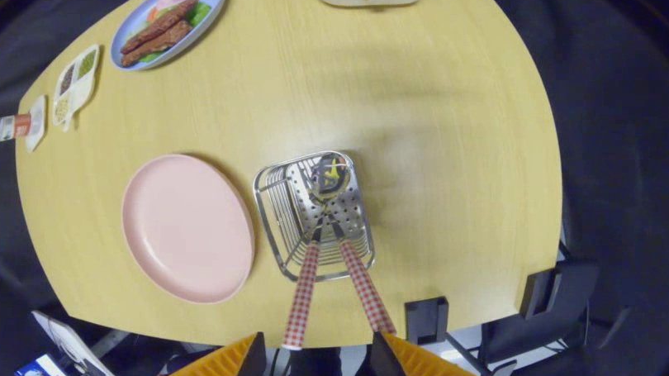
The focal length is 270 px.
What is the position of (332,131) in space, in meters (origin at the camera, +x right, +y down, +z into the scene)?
(-0.002, -0.067, 0.272)

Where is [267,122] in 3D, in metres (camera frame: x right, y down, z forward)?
(-0.072, -0.084, 0.278)

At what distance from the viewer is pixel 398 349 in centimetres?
10.2

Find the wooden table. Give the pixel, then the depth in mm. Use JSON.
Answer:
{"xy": [434, 128], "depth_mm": 262}

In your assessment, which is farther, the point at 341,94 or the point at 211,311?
the point at 211,311

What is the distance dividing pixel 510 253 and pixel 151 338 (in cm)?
182.8

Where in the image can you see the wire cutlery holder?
[277, 207]

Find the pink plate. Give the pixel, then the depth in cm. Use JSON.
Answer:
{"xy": [187, 226], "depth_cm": 29.6}

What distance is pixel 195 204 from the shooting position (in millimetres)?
290

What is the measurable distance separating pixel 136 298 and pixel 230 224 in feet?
0.900

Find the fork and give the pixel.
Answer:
(301, 297)

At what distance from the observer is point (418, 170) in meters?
0.268

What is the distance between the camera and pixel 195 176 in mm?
283

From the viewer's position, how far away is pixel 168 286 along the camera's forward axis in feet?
0.939

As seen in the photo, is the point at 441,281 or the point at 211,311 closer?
the point at 441,281

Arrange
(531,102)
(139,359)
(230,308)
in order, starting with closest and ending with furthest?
(531,102) < (230,308) < (139,359)

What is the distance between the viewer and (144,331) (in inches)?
13.06

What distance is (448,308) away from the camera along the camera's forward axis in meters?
0.282

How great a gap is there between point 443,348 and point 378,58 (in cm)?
145.4

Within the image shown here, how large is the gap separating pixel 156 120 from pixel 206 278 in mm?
254

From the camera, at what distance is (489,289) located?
10.81 inches
